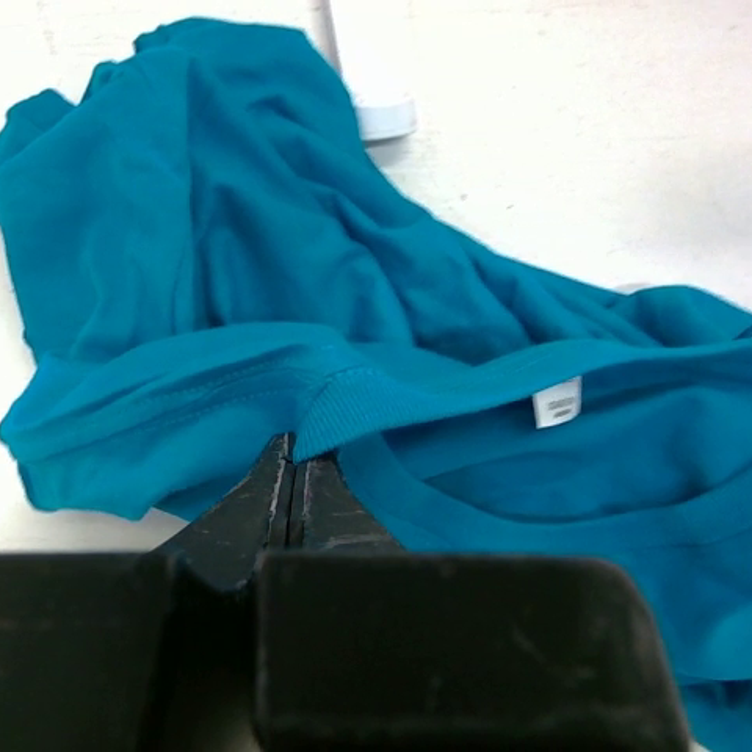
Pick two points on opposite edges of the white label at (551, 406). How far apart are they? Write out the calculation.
Actual size ≈ 1.6 cm
Edges: (535, 413), (580, 396)
Size in pixels = √((580 − 535)² + (413 − 396)²) = 48 px
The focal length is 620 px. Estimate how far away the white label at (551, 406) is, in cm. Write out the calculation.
Distance = focal length × actual size ÷ size in pixels = 620 × 1.6 ÷ 48 = 20.7 cm
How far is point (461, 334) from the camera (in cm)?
23.8
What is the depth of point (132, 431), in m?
0.183
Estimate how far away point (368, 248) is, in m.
0.241
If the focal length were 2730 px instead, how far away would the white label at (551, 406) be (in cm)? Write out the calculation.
Distance = focal length × actual size ÷ size in pixels = 2730 × 1.6 ÷ 48 = 91.0 cm
